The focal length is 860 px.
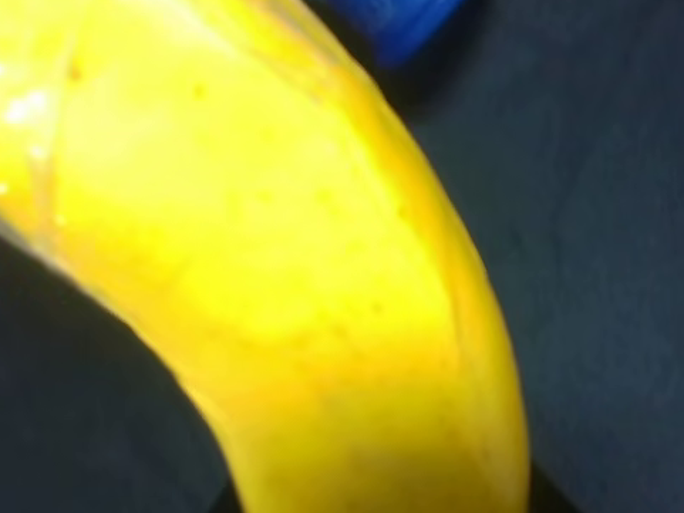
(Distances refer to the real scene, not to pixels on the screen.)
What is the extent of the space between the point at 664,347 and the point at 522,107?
100mm

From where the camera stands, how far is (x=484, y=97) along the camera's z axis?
10.81 inches

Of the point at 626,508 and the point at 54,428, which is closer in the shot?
the point at 54,428

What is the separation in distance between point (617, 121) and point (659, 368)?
3.51 inches

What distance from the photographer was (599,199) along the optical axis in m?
0.287

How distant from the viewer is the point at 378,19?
21.5cm

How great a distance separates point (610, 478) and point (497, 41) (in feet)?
0.529

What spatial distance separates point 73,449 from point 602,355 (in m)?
0.184

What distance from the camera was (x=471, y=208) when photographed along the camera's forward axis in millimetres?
283

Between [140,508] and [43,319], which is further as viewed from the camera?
[140,508]

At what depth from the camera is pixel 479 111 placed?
276mm

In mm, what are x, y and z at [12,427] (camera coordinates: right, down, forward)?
(-109, 56, 287)

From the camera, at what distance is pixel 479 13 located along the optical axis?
0.880 feet

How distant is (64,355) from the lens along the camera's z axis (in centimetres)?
28.3

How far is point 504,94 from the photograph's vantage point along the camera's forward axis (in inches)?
10.83

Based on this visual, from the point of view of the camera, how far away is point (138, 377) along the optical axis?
28.7 centimetres

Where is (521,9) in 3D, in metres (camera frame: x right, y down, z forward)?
(0.055, -0.076, 0.269)

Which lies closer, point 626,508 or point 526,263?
point 526,263

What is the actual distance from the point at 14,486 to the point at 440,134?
0.604 ft

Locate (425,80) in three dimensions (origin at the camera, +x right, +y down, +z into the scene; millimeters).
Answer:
(26, -55, 271)

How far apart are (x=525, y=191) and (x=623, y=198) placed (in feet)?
0.110
